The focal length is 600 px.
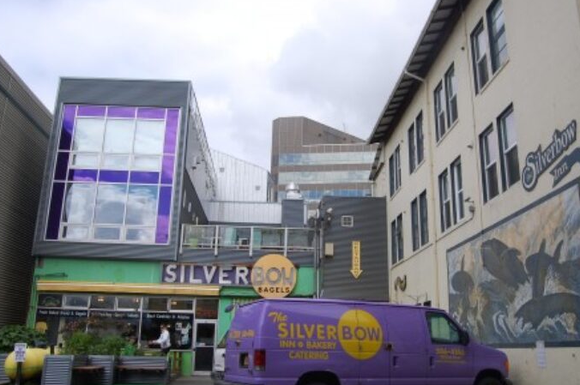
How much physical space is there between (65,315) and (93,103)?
367 inches

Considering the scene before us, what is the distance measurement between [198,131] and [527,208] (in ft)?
71.8

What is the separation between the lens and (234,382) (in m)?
10.2

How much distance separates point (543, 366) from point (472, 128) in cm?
654

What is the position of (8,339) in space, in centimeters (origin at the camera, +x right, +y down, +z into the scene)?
(-964, 505, 2062)

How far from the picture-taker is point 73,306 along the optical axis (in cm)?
2471

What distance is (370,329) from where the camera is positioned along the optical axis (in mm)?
10693

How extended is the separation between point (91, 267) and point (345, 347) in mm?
17438

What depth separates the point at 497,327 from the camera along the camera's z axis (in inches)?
525

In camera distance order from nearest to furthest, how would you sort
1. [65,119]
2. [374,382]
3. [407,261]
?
[374,382], [407,261], [65,119]

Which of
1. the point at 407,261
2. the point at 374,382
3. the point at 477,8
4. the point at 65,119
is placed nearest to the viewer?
the point at 374,382

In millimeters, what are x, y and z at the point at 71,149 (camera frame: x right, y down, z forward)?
(-9592, -1885, 26396)

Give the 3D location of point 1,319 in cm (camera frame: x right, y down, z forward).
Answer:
(-1122, 494, 2343)

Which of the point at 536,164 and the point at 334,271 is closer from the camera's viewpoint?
the point at 536,164

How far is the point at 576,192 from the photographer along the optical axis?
32.8ft

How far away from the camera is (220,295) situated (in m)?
25.3

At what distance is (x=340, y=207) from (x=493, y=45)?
12593 mm

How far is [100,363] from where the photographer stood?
1837 centimetres

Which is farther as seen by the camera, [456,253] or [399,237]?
[399,237]

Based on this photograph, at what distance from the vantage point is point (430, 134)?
19.2 meters

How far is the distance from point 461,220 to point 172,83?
15.9m

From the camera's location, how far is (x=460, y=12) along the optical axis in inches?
644

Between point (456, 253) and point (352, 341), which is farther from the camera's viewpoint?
point (456, 253)
